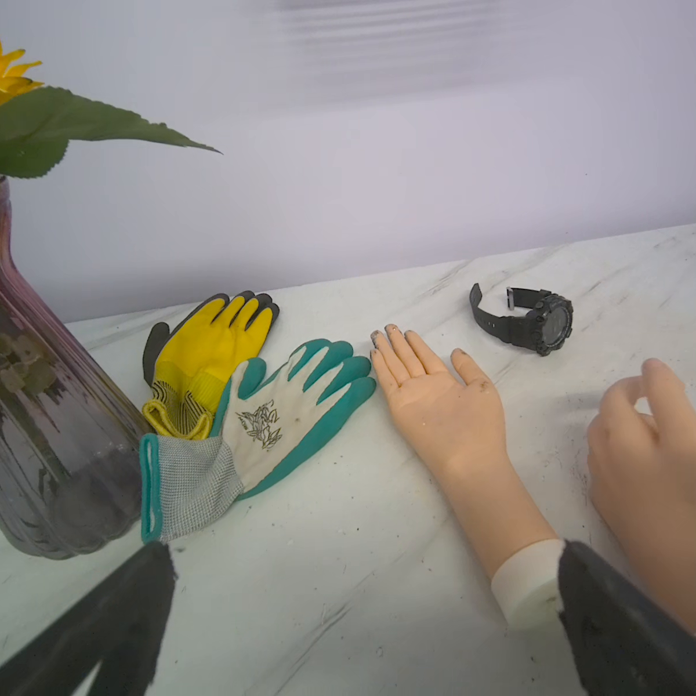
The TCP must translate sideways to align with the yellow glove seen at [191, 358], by 18.1cm left.
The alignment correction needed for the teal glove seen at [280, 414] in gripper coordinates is 7.6cm left and 11.2cm down.
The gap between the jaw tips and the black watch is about 31.8cm.
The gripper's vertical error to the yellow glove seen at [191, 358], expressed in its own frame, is 10.5cm down.
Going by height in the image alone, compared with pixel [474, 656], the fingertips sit higher.
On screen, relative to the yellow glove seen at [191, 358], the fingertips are lower.
